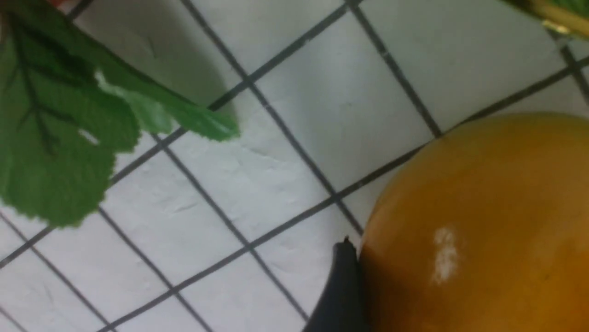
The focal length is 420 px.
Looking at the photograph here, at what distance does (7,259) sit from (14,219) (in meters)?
0.021

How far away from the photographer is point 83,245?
164mm

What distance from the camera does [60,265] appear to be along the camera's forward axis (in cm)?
16.9

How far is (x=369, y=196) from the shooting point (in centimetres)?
14.0

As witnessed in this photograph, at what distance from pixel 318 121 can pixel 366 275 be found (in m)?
0.054

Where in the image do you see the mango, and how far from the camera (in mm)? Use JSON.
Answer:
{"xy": [483, 221], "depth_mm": 86}

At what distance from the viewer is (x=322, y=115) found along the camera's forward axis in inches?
5.28

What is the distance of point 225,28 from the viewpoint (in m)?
0.129

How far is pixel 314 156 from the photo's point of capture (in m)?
0.139

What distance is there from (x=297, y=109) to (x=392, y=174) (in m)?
0.037

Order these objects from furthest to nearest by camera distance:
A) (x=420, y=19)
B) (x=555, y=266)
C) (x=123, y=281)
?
(x=123, y=281)
(x=420, y=19)
(x=555, y=266)

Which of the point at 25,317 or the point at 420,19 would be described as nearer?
the point at 420,19

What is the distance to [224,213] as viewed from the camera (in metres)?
0.151

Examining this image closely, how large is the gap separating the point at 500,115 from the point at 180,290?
0.426 feet

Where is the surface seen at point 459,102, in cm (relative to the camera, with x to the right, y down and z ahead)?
(4.7, -2.1, 12.7)

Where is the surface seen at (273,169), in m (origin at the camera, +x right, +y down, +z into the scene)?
(-0.010, -0.001, 0.143)

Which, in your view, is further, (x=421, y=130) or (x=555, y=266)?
(x=421, y=130)

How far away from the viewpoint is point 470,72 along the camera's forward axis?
0.123 meters
